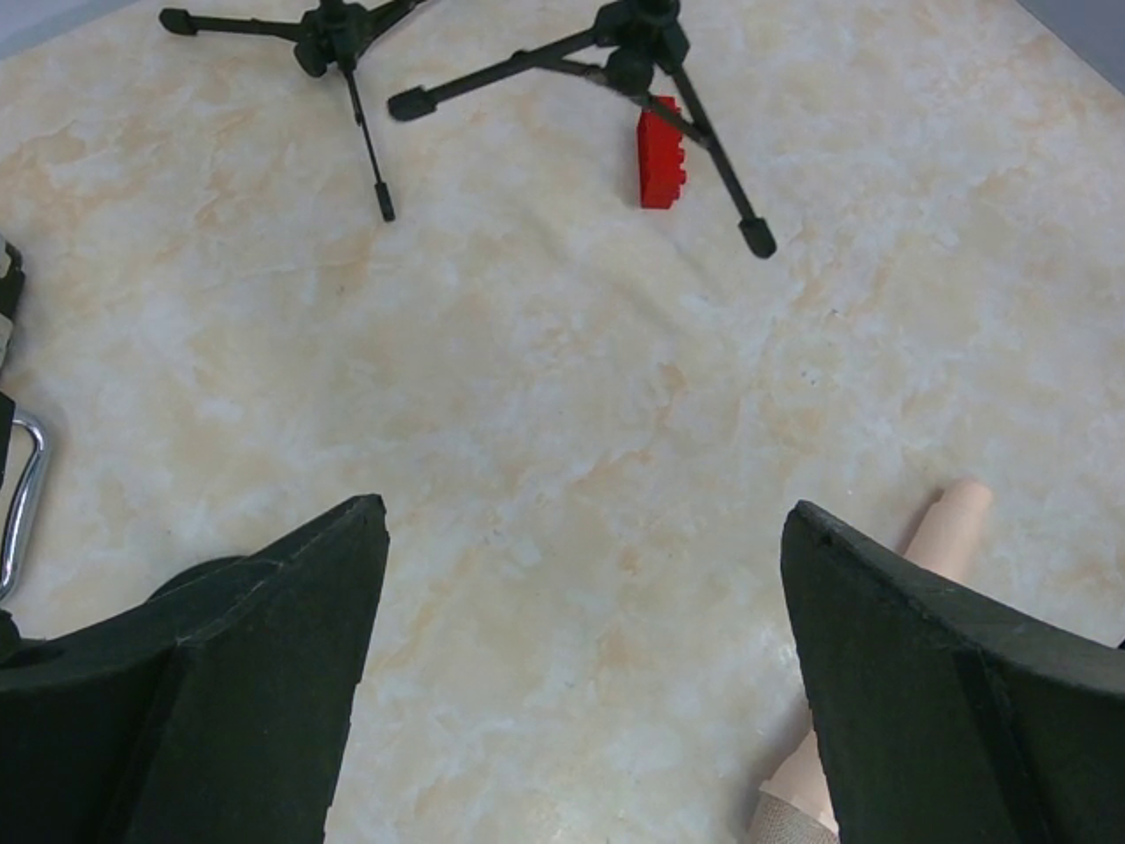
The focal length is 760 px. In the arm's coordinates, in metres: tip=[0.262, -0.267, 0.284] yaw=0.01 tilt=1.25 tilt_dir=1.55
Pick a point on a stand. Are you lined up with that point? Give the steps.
Stand: pixel (660, 44)
Spot straight below the gripper: (534, 647)
Error right in the image ≈ 0.044 m
Error up in the image ≈ 0.242 m
Image right, in the arm's axes = (cos(yaw), sin(yaw)) = (cos(0.01), sin(0.01)) = (1.000, 0.010)
Image up, in the arm's axes = (-sin(yaw), cos(yaw)) = (-0.010, 1.000)
Move = error right · image right + error up · image up = 0.044 · (1.000, 0.010) + 0.242 · (-0.010, 1.000) = (0.042, 0.242) m
Target = tip + move = (0.262, -0.267) + (0.042, 0.242) = (0.304, -0.025) m
Length of the move = √(0.042² + 0.242²) = 0.246 m
Lined up (within 0.02 m)? 0.246 ≥ 0.02, so no
